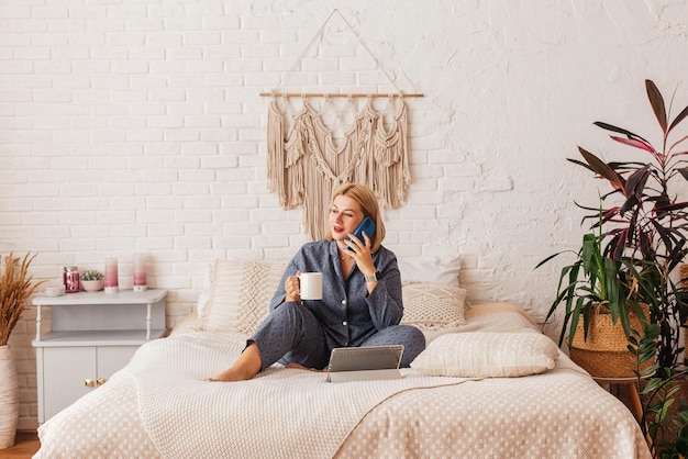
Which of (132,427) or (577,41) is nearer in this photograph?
(132,427)

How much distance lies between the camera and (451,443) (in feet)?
6.80

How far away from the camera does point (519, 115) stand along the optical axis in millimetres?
3877

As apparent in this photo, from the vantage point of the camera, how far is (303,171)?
387 centimetres

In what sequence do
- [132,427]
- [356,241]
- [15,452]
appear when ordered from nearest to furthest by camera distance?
[132,427] → [356,241] → [15,452]

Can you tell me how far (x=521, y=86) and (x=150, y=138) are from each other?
196 cm

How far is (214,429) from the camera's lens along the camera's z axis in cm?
206

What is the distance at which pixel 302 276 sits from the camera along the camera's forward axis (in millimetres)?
2586

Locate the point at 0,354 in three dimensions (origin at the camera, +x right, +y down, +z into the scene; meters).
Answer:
(-1.63, 0.59, 3.52)

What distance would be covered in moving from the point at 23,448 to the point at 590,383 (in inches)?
105

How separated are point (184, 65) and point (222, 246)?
3.17 feet

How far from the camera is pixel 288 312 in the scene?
265 centimetres

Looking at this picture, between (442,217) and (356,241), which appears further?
(442,217)

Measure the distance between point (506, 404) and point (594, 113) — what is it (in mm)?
2231

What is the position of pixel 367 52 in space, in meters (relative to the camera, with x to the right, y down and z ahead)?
(0.12, -0.92, 3.86)

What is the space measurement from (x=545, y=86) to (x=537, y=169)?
1.43 feet

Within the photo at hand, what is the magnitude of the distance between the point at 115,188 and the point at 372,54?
1507 mm

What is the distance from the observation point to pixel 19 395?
378 cm

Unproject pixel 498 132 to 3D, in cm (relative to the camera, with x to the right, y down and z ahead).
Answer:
(81, -51, 388)

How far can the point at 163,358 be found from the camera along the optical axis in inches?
106

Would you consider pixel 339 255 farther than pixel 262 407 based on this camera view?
Yes

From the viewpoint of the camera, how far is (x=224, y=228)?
389 cm

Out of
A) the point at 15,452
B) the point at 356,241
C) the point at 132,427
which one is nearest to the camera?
the point at 132,427
